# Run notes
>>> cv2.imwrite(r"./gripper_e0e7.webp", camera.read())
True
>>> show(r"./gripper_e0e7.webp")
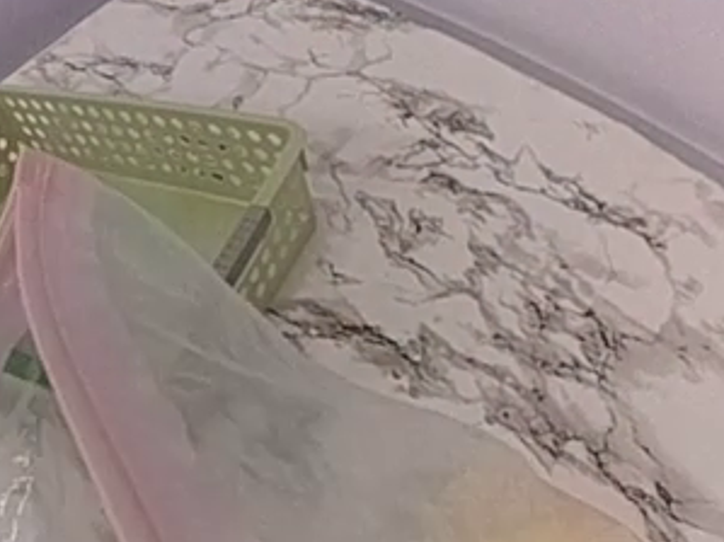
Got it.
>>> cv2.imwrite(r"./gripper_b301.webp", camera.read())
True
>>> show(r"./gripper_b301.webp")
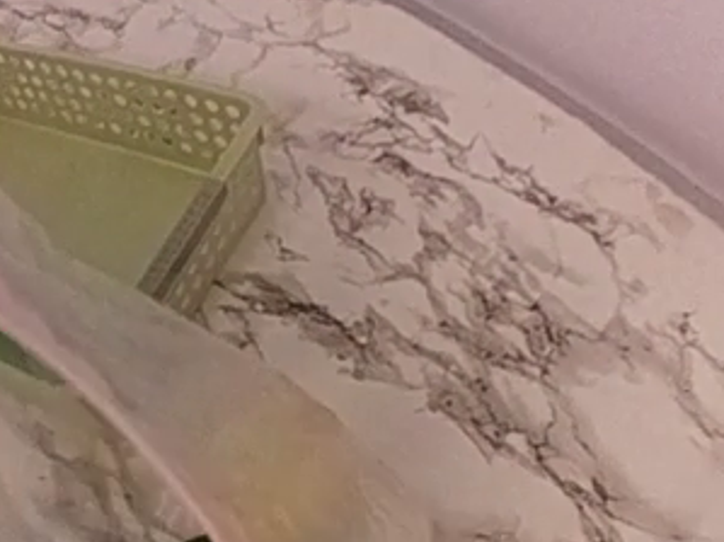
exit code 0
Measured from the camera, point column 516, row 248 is 20.0 inches away.
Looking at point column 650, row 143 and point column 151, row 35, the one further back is point column 151, row 35.
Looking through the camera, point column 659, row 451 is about 17.0 inches away.
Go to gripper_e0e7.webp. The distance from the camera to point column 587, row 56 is 22.7 inches.
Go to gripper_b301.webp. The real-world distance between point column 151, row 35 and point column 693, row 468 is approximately 20.0 inches.
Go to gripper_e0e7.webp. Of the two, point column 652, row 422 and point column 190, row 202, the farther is point column 190, row 202.
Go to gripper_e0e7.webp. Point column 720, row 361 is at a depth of 17.2 inches.
